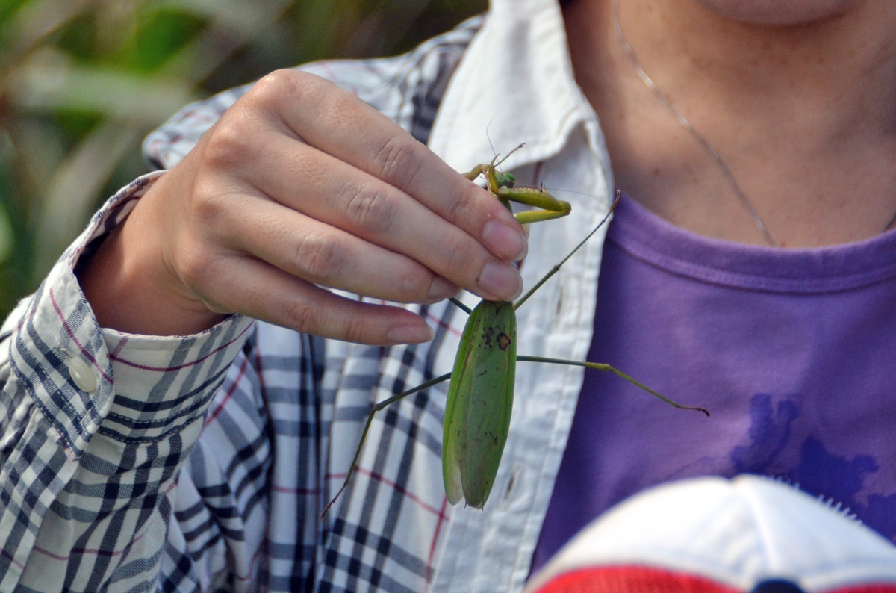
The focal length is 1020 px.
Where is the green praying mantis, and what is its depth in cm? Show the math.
Pixel: (490, 364)
Opposite edges: (449, 502), (546, 193)
Apparent size = sqrt((546 - 449)^2 + (502 - 193)^2) = 324 px
Physical size: about 9.0 cm
Depth = focal length * physical size / apparent size = 1020 * 9.0 / 324 = 28.3 cm
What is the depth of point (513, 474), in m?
0.324
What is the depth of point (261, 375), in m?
0.349
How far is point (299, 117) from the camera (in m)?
0.255
